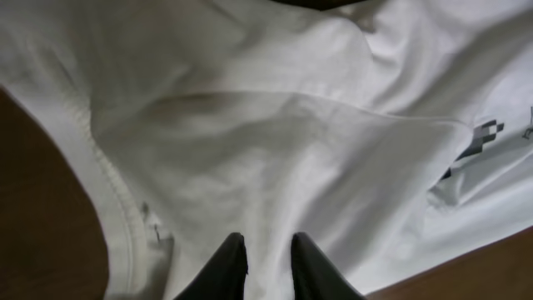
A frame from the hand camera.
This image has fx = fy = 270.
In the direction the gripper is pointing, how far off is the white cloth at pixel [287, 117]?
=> 8 cm.
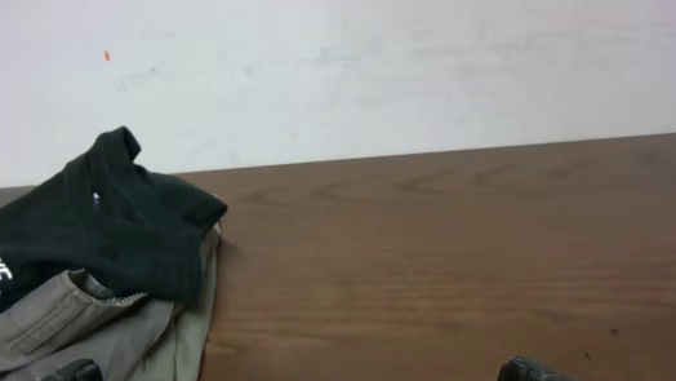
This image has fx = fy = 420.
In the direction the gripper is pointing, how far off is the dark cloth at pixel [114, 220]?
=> 20 cm.
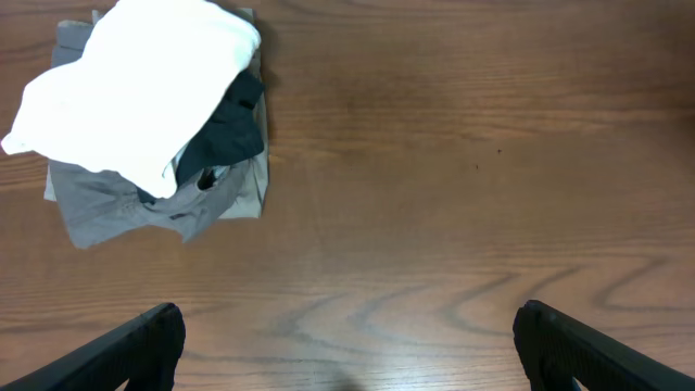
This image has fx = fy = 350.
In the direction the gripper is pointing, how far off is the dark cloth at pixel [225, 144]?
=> 31 cm.
